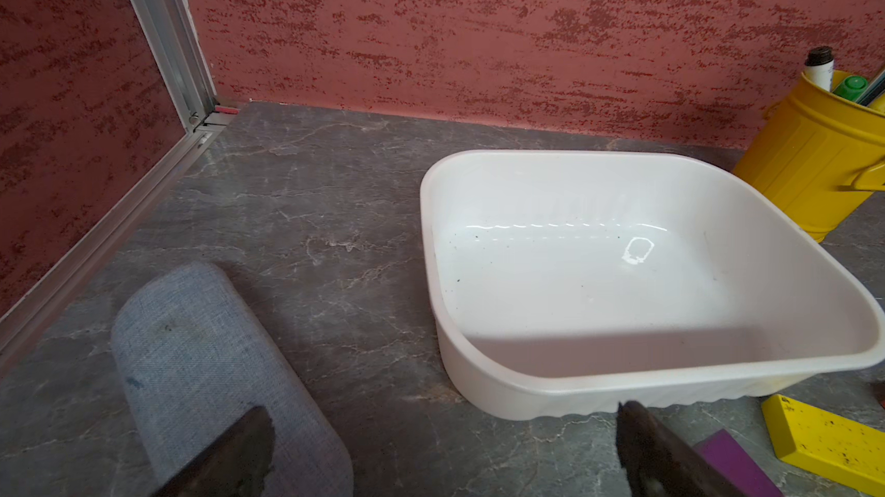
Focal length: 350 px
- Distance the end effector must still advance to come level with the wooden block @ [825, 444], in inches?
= 2.0
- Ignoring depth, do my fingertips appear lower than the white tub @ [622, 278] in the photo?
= yes
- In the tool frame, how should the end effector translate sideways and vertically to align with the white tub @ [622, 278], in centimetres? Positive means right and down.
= [13.4, 6.6]
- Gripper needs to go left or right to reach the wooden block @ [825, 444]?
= right
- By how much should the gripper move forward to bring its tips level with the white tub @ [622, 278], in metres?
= 0.154
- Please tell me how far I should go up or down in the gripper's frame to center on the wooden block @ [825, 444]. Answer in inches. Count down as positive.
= 3.6
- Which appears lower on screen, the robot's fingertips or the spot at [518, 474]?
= the spot at [518, 474]
